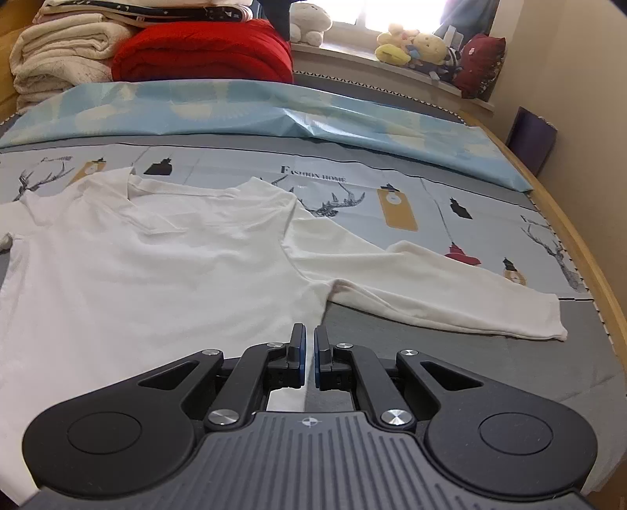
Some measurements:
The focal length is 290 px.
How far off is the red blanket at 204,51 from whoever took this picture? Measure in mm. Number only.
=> 617
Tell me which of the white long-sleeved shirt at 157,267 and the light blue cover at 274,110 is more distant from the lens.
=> light blue cover
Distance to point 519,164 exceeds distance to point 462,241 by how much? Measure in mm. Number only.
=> 318
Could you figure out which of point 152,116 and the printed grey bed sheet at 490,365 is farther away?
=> point 152,116
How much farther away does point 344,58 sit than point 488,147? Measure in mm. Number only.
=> 228
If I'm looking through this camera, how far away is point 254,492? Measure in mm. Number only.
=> 37
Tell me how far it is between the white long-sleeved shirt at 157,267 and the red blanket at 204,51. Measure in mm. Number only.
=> 662
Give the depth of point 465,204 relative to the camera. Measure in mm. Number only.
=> 590
